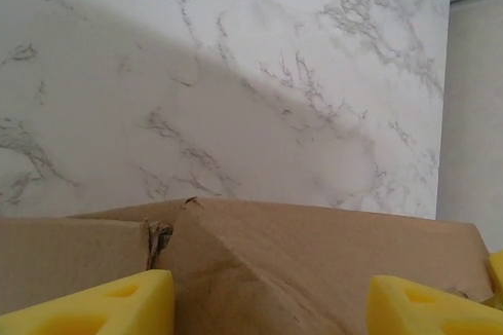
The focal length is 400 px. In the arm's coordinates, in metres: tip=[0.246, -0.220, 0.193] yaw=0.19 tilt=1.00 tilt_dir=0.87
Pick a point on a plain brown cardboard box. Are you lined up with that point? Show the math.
Plain brown cardboard box: at (272, 275)
Going straight down, the gripper lands at: (273, 294)
Offset right in the picture ~ 0.008 m
Offset up in the picture ~ 0.003 m
Picture right, in the arm's axes = (cos(yaw), sin(yaw)) = (cos(0.19), sin(0.19)) = (0.982, 0.189)
Picture up, in the arm's axes = (-sin(yaw), cos(yaw)) = (-0.189, 0.982)
Move = offset right * picture right + offset up * picture up = 0.008 * (0.982, 0.189) + 0.003 * (-0.189, 0.982) = (0.007, 0.004) m
Goal = tip + move = (0.246, -0.220) + (0.007, 0.004) = (0.253, -0.216) m
Distance to move = sqrt(0.007**2 + 0.004**2) = 0.008 m
Lined up (within 0.02 m)? 0.008 < 0.02, so yes
